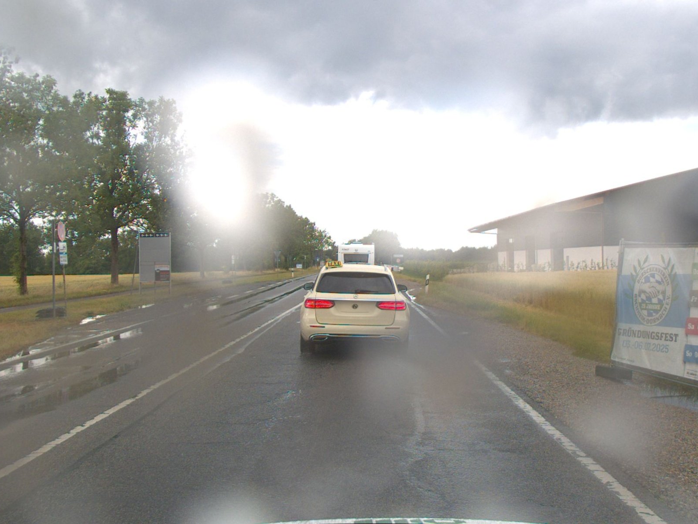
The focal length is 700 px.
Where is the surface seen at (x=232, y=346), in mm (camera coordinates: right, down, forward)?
(-2115, 1461, 12889)

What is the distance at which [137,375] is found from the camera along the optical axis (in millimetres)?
9829

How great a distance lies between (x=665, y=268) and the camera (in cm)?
979

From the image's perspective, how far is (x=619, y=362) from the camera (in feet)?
34.2

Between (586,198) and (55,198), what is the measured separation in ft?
186

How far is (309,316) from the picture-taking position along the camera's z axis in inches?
429

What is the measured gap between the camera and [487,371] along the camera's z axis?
10.0 meters

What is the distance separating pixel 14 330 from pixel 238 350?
986cm

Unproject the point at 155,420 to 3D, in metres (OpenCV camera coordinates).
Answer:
(-1.88, 1.47, 6.93)

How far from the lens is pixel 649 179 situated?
6785 cm

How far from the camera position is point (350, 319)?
1085 cm

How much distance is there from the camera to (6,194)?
112ft

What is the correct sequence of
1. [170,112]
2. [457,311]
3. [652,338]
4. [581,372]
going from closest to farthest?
[652,338]
[581,372]
[457,311]
[170,112]

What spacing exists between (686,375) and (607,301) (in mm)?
11044

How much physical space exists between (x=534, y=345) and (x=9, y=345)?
10538 mm

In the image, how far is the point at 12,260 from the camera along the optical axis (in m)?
37.0

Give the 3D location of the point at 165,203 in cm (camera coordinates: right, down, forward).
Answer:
(-1305, -395, 5057)

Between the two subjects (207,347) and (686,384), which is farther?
(207,347)

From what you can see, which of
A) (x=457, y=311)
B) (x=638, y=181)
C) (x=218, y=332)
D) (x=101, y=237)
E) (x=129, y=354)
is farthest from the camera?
(x=638, y=181)

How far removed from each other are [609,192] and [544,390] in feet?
211

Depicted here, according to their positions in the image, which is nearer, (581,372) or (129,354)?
(581,372)

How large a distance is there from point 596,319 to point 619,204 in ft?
172

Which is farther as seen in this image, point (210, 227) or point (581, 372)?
point (210, 227)
